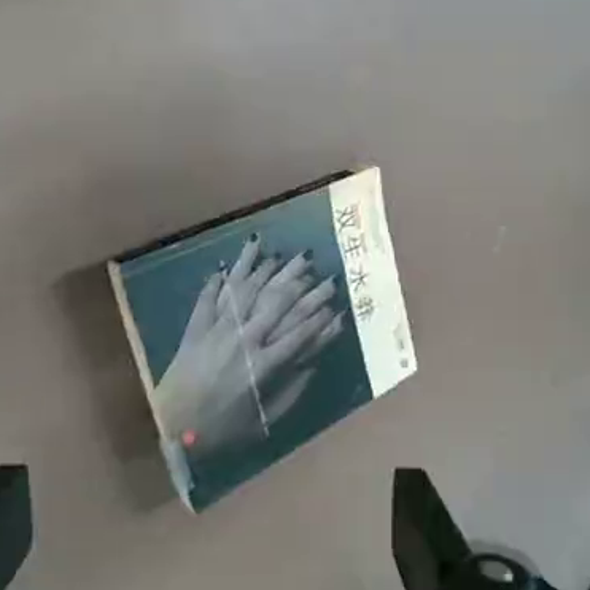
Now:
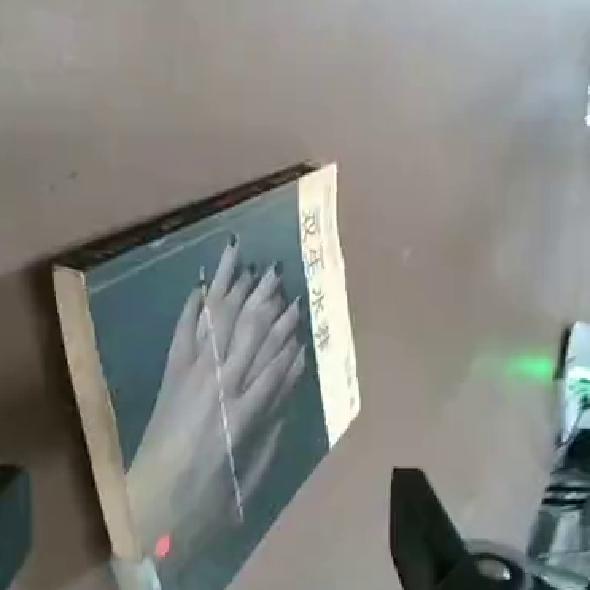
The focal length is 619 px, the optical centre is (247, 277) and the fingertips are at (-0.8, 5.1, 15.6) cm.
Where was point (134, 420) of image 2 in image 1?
[161, 357]
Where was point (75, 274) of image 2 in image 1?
[115, 265]
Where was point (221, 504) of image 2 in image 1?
[246, 420]
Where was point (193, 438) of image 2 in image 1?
[214, 373]
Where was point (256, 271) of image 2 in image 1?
[282, 257]
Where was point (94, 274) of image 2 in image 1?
[127, 265]
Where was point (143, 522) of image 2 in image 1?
[171, 420]
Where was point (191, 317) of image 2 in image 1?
[212, 292]
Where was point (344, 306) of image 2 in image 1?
[394, 283]
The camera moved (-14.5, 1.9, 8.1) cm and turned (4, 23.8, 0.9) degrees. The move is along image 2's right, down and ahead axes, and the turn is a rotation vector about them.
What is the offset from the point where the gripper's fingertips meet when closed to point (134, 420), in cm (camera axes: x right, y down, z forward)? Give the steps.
Match in image 1: (161, 357)
Lens distortion: small
Corrected for the turn = (161, 357) rotated by (-4, -23.8, -0.9) degrees = (-137, 423)
Parallax in x = -137 − 134 = -271 px
Pixels from centre = -137 − 247 = -384 px
Depth = (focal length × move right − pixels from centre × move ahead) / parallax = (619 × (-14.5) − (-384) × 8.1) / (-271) = (-8975.5 − (-3110.4)) / (-271) = -5865.1 / (-271) = 21.6 cm
Right of the camera = (x − centre x) × depth / focal length = (134 − 247) × 21.6 / 619 = -3.9 cm
Down from the camera = (y − centre y) × depth / focal length = (420 − 277) × 21.6 / 619 = 5.0 cm
Offset = (right, down, depth) − fingertips = (-3.9, 5.0, 21.6) − (-0.8, 5.1, 15.6) = (-3.1, -0.1, 6.0) cm
Between the fingers? no
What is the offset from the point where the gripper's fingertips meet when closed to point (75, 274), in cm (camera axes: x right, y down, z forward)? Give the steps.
Match in image 1: (115, 265)
Lens distortion: small
Corrected for the turn = (115, 265) rotated by (-4, -23.8, -0.9) degrees = (-200, 316)
Parallax in x = -200 − 75 = -275 px
Pixels from centre = -200 − 247 = -447 px
Depth = (focal length × move right − pixels from centre × move ahead) / parallax = (619 × (-14.5) − (-447) × 8.1) / (-275) = (-8975.5 − (-3620.7)) / (-275) = -5354.8 / (-275) = 19.5 cm
Right of the camera = (x − centre x) × depth / focal length = (75 − 247) × 19.5 / 619 = -5.4 cm
Down from the camera = (y − centre y) × depth / focal length = (274 − 277) × 19.5 / 619 = -0.1 cm
Offset = (right, down, depth) − fingertips = (-5.4, -0.1, 19.5) − (-0.8, 5.1, 15.6) = (-4.6, -5.2, 3.9) cm
Between the fingers? no
